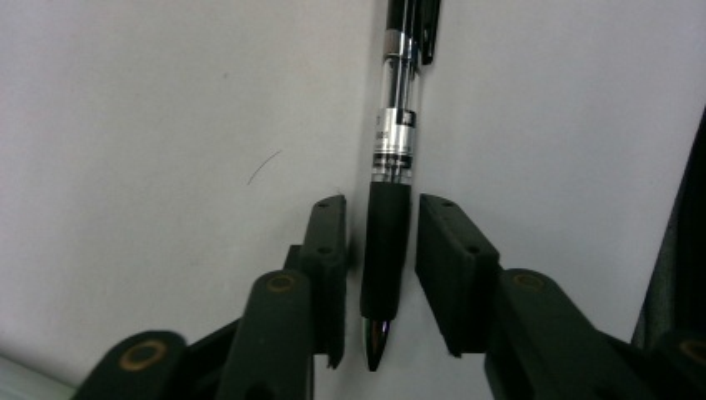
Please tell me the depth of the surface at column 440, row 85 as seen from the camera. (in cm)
About 11.2 cm.
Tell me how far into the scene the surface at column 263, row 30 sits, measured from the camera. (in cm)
About 11.3 cm.
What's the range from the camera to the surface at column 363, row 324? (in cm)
About 10.6 cm.
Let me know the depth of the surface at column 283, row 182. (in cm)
About 11.2 cm.
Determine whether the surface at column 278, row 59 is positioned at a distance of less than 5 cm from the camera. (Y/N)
N.
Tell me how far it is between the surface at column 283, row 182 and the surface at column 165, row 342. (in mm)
About 62 mm.
